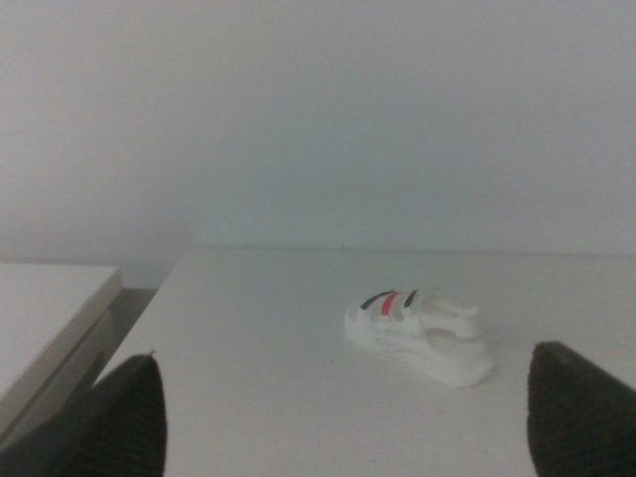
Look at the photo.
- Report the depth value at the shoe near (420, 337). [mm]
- 473 millimetres.
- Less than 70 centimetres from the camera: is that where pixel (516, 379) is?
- Yes.
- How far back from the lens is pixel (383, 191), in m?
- Looks like 0.653 metres.
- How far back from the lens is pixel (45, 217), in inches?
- About 27.6 inches from the camera.
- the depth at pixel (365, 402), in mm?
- 440 millimetres from the camera.
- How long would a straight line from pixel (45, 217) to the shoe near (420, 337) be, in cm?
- Estimated: 46.8 centimetres.
